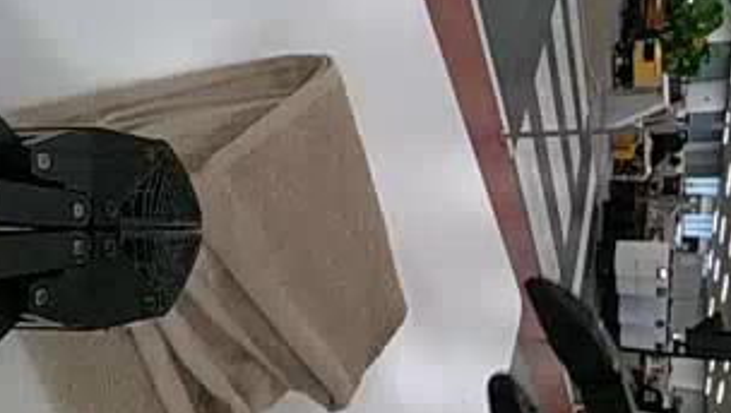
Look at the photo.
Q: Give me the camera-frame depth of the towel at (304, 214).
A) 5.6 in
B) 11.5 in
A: B)
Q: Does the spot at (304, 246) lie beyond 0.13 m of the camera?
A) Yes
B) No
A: A)
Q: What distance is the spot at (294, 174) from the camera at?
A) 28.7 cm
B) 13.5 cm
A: A)
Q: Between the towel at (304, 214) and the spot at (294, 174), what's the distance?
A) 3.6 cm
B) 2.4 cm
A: B)
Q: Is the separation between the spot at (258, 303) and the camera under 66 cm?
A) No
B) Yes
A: B)
